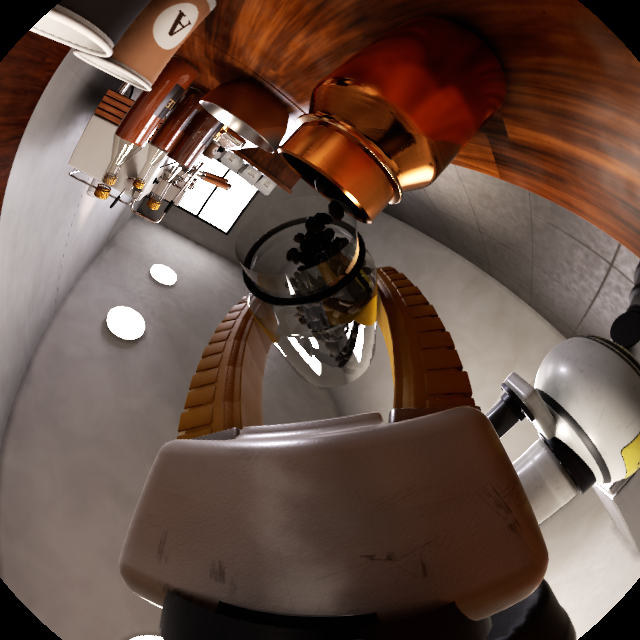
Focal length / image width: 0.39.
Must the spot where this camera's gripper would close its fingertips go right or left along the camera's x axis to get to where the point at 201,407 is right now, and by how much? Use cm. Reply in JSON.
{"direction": "left", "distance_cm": 4.2}

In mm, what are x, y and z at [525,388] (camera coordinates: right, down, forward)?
(314, 105, 277)

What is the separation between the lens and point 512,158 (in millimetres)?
95

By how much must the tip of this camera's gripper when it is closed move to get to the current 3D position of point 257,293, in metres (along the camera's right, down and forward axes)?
(-0.027, 0.002, -0.064)

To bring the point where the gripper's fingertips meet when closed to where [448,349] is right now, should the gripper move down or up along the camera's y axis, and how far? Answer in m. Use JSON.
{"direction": "down", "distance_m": 0.024}

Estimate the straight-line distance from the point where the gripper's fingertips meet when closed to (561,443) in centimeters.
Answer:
46.2

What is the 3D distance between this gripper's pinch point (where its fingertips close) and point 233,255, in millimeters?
5427

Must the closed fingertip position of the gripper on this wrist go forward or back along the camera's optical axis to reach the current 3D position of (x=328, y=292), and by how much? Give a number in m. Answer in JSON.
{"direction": "back", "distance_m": 0.071}

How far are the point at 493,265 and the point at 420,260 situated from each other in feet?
3.929

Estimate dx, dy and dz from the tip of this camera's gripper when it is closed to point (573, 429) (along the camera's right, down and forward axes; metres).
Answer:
(0.392, 0.183, 0.042)

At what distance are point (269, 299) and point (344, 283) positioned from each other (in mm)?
31

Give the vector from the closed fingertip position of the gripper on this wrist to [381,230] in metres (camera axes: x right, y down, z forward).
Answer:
(1.053, -1.520, 3.800)

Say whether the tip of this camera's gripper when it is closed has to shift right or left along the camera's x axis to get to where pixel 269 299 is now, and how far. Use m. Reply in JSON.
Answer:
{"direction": "left", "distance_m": 0.021}

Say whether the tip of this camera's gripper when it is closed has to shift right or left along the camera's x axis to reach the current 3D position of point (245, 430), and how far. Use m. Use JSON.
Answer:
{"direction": "left", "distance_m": 0.020}

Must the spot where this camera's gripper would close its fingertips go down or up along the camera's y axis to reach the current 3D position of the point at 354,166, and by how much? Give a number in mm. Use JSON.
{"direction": "up", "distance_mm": 36}

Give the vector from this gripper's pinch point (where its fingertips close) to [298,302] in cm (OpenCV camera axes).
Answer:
(-0.9, 0.7, -7.1)

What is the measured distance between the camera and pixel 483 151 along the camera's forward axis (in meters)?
0.112

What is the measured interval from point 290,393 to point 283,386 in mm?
122

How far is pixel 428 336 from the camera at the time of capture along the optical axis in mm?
85

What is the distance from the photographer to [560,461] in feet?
0.733
